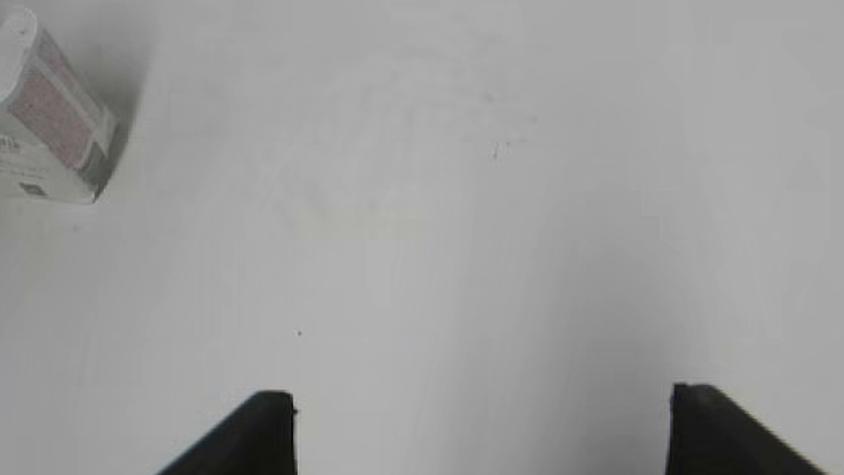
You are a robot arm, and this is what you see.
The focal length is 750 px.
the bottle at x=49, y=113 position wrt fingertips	Left by 19.9 cm, then up by 0.0 cm, then forward by 26.1 cm.
